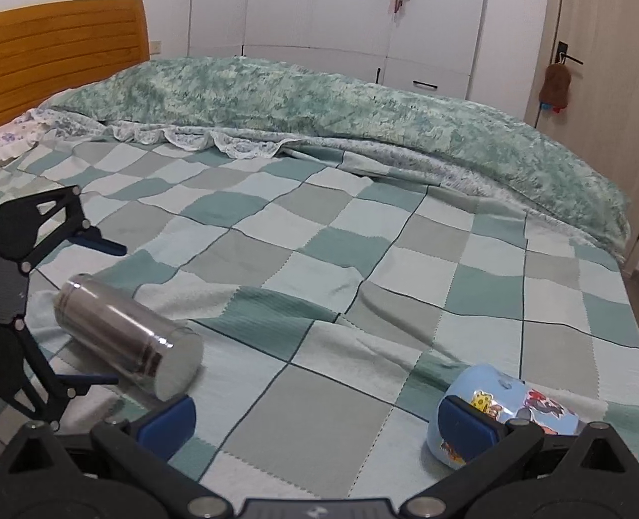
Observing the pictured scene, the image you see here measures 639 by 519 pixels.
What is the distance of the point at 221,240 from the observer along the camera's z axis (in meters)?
0.476

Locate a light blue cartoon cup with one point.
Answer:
(513, 409)

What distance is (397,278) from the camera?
451mm

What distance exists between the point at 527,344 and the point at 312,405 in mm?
249

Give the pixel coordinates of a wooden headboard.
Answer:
(28, 59)

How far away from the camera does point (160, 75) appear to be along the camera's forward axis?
40.40 inches

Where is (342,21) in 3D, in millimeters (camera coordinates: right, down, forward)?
(119, -1290, 1698)

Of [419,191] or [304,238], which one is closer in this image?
[304,238]

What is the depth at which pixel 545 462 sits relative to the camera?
7.1 cm

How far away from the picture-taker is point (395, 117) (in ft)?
2.478

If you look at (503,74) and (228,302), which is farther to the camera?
(503,74)

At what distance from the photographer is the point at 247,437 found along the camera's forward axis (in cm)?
25.1

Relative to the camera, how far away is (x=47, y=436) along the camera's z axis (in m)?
0.064

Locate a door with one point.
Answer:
(618,74)

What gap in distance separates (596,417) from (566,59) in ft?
6.064

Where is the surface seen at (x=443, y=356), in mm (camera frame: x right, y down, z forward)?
(120, 92, 338)

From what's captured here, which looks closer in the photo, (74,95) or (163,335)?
(163,335)

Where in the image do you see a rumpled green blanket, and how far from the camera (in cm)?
(368, 109), 78.0 cm

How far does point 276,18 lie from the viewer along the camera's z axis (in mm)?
1807

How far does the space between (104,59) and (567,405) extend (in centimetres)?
210.5

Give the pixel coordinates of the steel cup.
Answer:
(128, 334)

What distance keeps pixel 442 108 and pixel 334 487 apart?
0.802m
